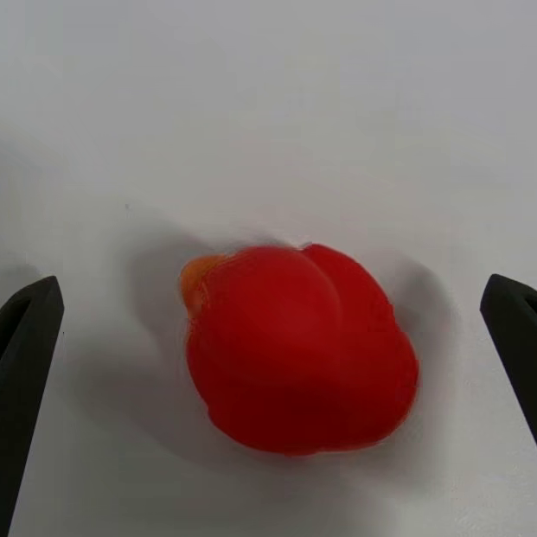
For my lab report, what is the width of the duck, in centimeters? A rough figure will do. 5 centimetres.
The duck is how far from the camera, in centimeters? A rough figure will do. 10 centimetres.
